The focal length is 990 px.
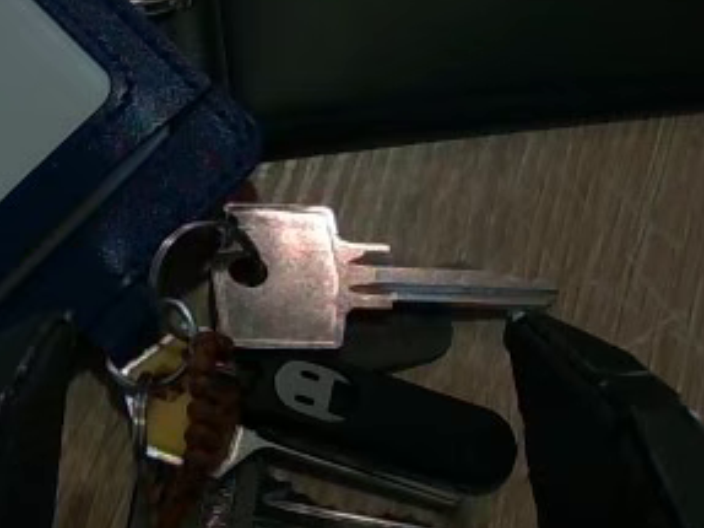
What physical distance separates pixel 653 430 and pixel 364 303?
0.08 meters

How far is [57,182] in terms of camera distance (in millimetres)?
151

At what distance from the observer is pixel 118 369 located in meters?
0.15

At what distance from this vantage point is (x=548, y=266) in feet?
0.55

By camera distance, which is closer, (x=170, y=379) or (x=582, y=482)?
(x=582, y=482)

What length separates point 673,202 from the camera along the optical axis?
174 mm

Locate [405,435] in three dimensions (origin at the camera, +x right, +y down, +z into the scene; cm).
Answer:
(0.8, 2.6, 15.5)

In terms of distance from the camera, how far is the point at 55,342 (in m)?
0.10

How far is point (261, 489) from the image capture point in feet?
0.51

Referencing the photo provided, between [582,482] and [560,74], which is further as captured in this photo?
[560,74]

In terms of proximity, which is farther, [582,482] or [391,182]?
[391,182]

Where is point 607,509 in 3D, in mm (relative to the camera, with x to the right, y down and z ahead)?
(21, 21, 89)

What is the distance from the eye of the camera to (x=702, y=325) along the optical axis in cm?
16.9

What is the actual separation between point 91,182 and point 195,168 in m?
0.02

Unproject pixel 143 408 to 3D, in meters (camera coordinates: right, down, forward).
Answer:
(-0.031, 0.022, 0.148)

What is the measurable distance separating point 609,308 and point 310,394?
0.05 metres

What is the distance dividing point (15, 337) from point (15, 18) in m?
0.08

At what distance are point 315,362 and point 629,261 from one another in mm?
55

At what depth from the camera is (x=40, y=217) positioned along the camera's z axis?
0.15 metres

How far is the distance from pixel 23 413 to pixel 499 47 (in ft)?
0.37

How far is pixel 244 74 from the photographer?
16.5 centimetres
